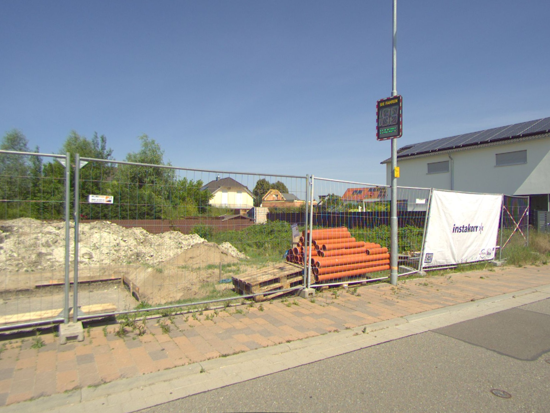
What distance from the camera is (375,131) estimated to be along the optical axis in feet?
23.2

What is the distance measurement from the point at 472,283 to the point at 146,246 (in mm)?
20347

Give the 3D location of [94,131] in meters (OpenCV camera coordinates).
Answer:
(-17.35, -6.85, 31.83)

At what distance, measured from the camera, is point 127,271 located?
2030 centimetres

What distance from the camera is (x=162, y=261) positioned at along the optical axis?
19.5 meters

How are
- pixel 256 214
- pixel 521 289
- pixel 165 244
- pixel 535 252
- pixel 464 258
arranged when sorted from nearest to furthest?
1. pixel 521 289
2. pixel 464 258
3. pixel 535 252
4. pixel 165 244
5. pixel 256 214

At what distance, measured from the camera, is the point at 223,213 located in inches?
1496

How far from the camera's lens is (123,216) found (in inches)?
1202

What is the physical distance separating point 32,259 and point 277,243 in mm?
15372

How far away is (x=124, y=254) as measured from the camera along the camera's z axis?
21.5m

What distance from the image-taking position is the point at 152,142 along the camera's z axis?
114 feet

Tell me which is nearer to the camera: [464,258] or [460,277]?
[460,277]

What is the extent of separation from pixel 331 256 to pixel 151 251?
18.7m

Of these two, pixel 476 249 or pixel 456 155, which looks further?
pixel 456 155

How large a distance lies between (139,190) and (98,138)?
6302mm

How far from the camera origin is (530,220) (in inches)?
692

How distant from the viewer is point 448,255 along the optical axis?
8570 millimetres

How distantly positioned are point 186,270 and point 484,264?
12.8 m

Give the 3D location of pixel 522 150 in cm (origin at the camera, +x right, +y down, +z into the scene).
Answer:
(1422, -308, 2002)

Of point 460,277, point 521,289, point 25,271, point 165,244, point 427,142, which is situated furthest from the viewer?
point 427,142

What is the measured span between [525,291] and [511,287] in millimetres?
303

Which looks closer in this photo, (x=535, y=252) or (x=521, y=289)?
(x=521, y=289)

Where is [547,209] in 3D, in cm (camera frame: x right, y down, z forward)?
(1475, 14, 1889)
